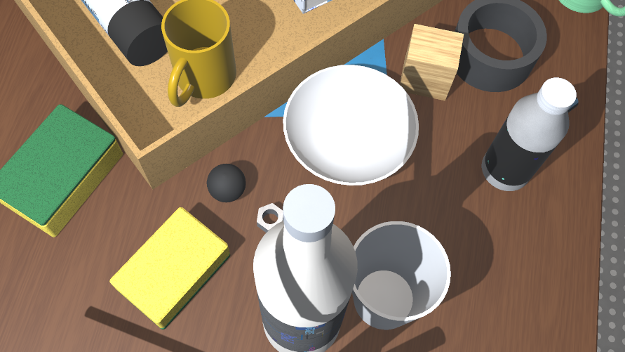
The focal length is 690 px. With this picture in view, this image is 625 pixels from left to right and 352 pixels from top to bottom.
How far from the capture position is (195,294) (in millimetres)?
672

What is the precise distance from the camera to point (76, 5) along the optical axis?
2.646 feet

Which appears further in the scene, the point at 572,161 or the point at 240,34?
the point at 240,34

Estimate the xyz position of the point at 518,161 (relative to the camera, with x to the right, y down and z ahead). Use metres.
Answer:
(0.200, -0.014, 0.667)

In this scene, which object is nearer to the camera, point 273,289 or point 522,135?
point 273,289

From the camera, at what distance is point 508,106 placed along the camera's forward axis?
0.772 meters

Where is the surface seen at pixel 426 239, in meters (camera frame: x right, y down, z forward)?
(0.100, 0.055, 0.603)

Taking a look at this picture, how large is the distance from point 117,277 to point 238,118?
202mm

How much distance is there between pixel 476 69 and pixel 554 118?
16.2cm

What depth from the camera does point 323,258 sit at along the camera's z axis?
444 mm

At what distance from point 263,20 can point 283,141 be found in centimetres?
15.8

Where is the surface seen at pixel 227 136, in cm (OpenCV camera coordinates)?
(-9.1, -4.2, 73.7)

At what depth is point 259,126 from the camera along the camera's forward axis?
753 mm

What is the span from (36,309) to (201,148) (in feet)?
0.740

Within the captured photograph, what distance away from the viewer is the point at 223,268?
68.8 centimetres

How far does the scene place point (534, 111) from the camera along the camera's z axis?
61.3 centimetres

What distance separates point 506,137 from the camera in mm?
657

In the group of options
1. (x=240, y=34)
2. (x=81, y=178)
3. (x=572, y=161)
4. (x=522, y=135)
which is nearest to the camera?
(x=522, y=135)

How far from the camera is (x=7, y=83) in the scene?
0.766m

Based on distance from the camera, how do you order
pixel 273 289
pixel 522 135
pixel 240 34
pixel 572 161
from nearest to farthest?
pixel 273 289, pixel 522 135, pixel 572 161, pixel 240 34

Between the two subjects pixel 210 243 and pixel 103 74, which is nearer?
pixel 210 243

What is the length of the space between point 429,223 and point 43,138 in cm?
40.4

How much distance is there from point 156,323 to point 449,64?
1.280 feet
